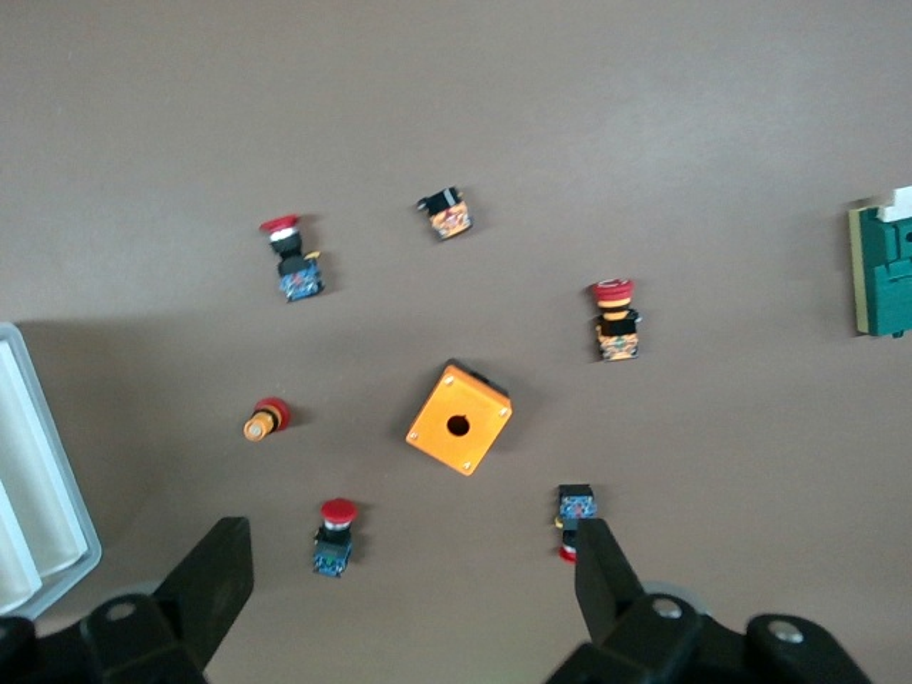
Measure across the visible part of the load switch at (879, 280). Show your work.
Physical span ~ 12.0 cm
Edges: (879, 207), (879, 335)
Span in the image = 335 - 207 = 128 px
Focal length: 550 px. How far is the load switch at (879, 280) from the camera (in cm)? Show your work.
Depth = focal length * physical span / span in the image = 550 * 12.0 / 128 = 51.6 cm
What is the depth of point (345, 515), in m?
0.58
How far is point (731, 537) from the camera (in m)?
0.60
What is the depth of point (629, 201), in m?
0.52
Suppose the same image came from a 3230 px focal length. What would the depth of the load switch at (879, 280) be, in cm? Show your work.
Depth = focal length * physical span / span in the image = 3230 * 12.0 / 128 = 302.8 cm
